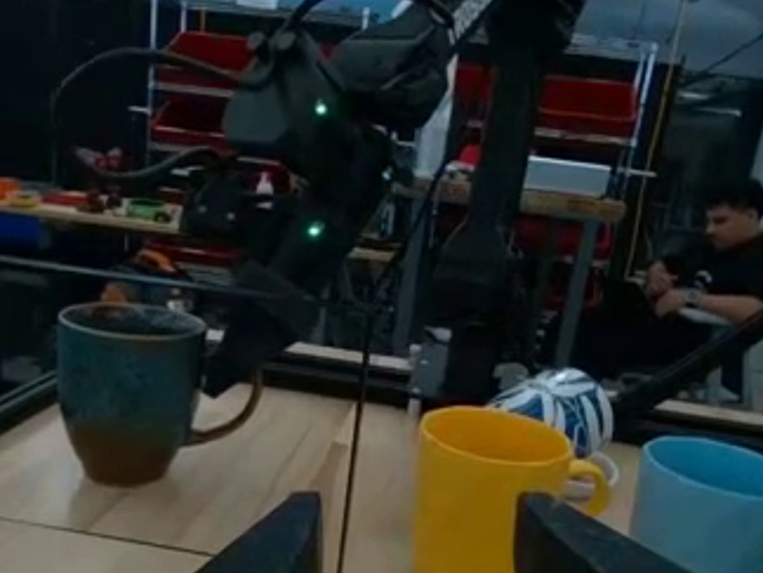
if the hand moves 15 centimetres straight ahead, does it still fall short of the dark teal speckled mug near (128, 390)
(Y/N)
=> Y.
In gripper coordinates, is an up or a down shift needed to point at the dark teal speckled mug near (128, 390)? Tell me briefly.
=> The gripper should go down.
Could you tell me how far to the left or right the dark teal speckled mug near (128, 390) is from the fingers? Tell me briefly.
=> My estimate is 16.3 centimetres to the left.
